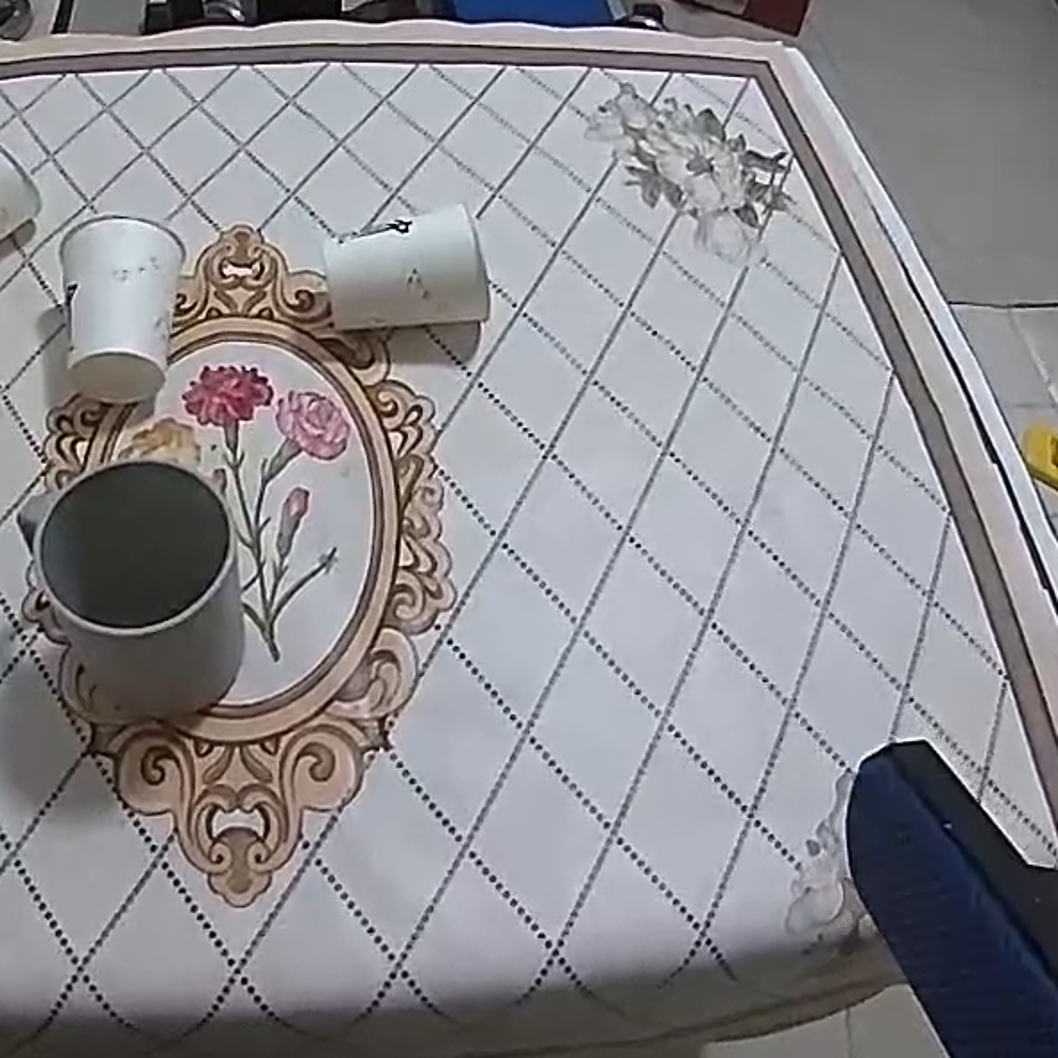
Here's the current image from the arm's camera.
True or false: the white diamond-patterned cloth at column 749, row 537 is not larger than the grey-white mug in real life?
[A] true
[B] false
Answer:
B
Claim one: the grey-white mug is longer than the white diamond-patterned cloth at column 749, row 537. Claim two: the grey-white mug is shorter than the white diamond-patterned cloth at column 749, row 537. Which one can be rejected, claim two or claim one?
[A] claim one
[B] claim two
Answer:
A
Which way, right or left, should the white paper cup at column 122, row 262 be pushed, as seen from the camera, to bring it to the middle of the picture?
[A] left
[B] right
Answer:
B
